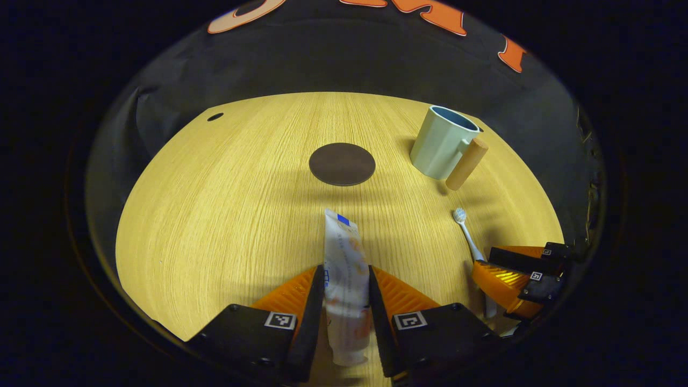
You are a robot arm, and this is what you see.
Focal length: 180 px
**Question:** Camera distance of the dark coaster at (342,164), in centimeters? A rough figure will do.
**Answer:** 21 centimeters

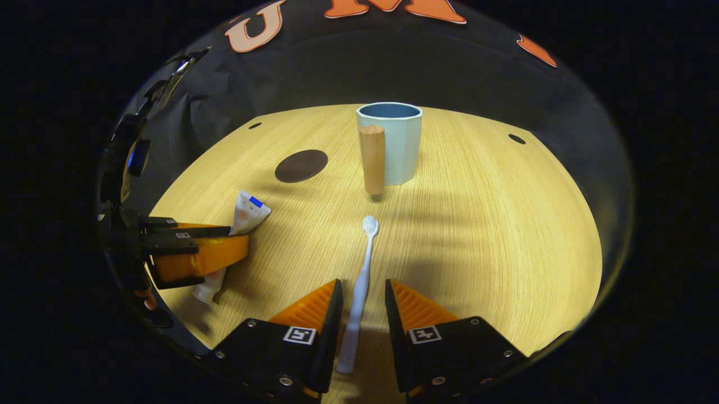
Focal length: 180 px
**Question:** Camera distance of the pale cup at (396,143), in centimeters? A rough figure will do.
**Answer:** 19 centimeters

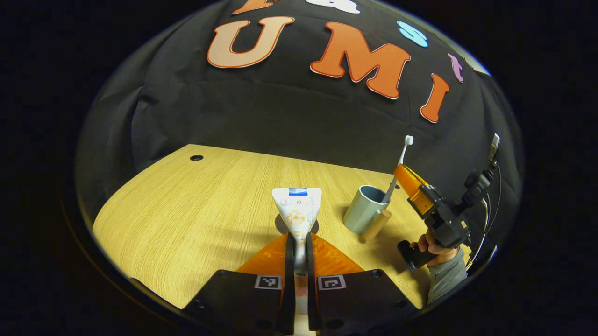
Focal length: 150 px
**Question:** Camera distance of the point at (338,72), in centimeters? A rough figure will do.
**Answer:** 41 centimeters

